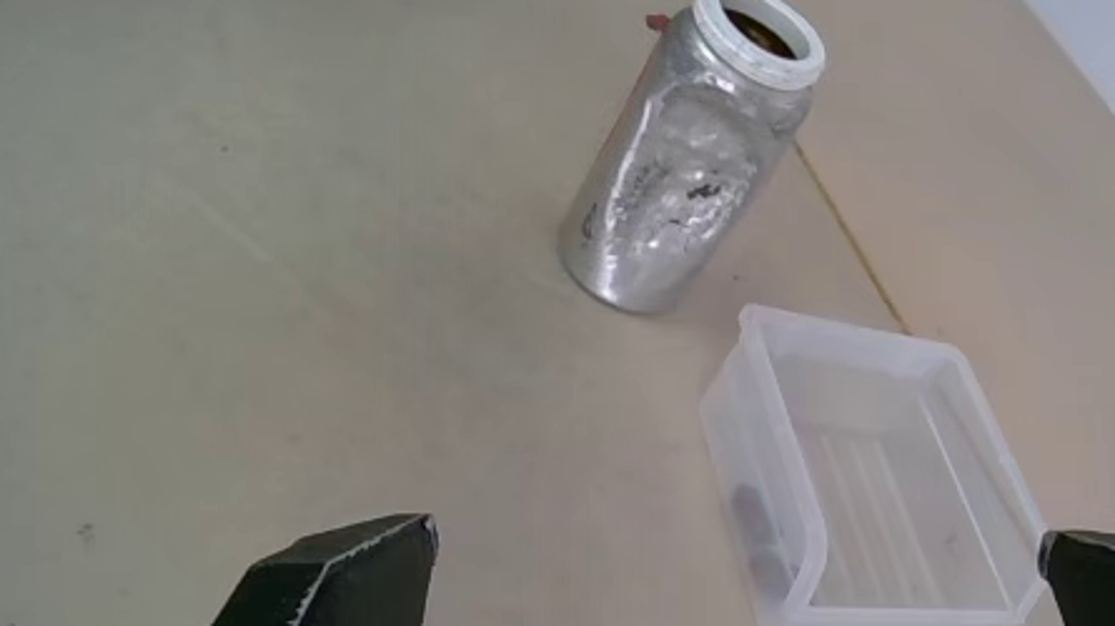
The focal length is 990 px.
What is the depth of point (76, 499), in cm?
22.5
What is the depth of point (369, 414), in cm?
27.8
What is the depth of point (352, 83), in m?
0.358
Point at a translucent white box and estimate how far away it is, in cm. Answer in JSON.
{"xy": [880, 502], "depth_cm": 35.4}
